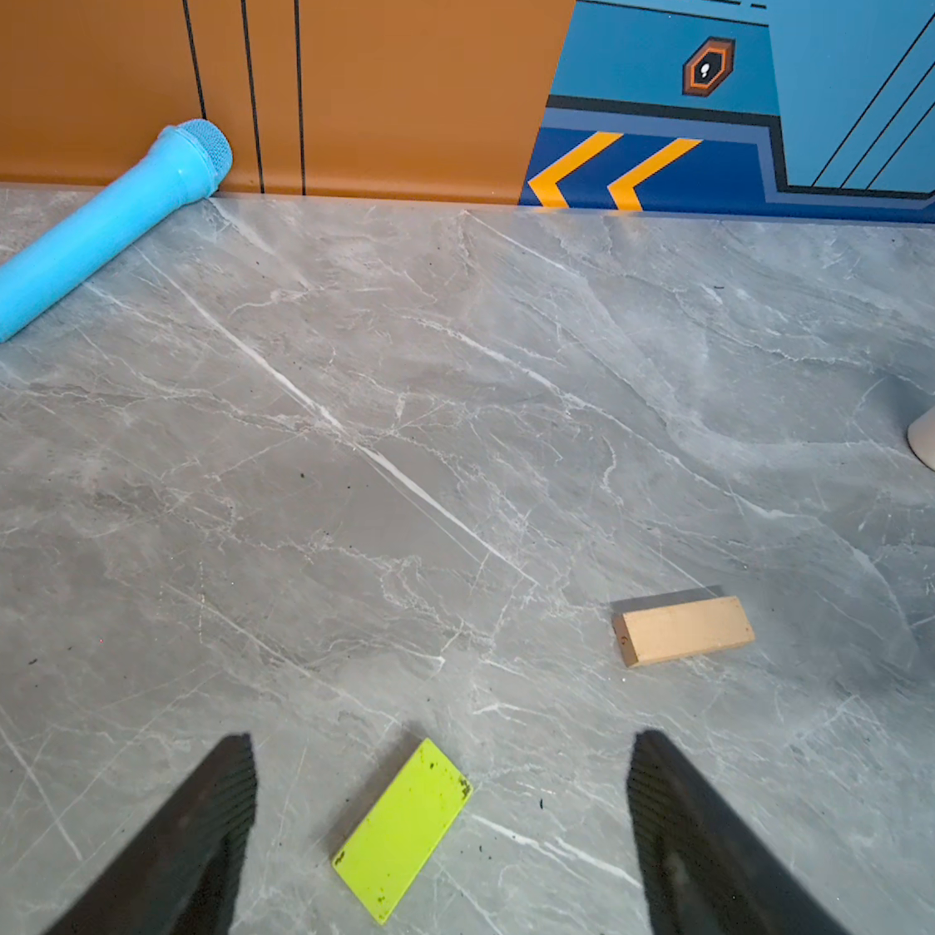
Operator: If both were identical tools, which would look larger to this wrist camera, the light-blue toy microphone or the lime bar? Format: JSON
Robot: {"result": "the lime bar"}
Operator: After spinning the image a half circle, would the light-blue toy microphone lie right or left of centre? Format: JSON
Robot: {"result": "right"}
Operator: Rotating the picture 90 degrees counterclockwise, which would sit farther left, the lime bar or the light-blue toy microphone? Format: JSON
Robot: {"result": "the light-blue toy microphone"}
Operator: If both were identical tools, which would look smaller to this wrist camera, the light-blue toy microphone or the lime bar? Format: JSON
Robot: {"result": "the light-blue toy microphone"}
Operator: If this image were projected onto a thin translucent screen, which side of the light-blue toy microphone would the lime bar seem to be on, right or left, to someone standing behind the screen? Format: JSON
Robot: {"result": "left"}
